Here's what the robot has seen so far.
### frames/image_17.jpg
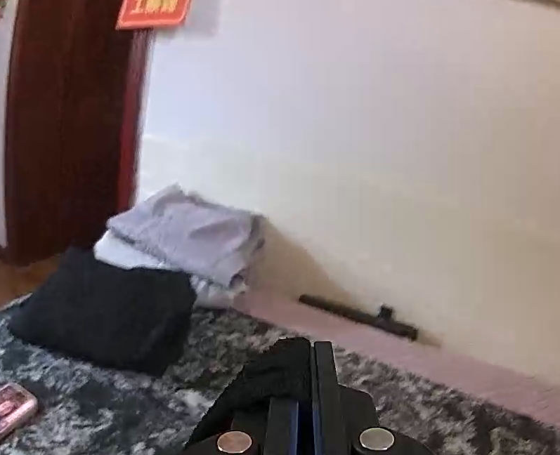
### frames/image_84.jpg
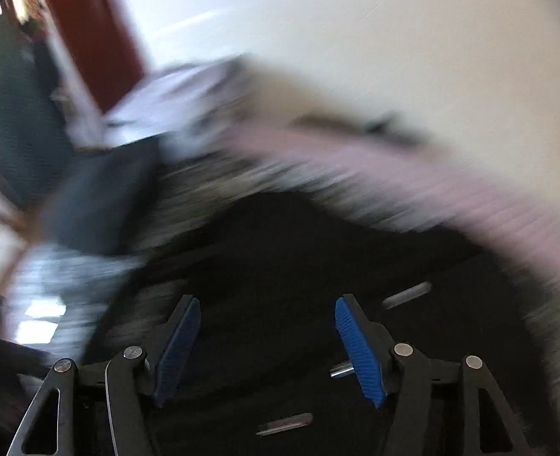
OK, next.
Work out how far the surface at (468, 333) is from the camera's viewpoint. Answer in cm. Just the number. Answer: 26.3
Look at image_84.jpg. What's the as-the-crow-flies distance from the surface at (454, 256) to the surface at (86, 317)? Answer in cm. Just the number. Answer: 63.9
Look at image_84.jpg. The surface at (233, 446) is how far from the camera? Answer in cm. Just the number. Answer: 22.2
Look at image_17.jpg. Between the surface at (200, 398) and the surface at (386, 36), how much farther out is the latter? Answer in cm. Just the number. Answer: 15.7
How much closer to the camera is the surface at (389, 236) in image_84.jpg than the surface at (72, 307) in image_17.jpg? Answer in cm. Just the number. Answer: 47.3
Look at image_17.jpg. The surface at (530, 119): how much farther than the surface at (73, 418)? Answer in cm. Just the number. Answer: 16.3
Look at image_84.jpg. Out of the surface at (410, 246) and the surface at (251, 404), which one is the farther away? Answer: surface at (410, 246)
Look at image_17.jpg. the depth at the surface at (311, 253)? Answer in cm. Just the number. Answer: 111.6
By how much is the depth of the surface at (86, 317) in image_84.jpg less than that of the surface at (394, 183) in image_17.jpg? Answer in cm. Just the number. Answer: 61.6
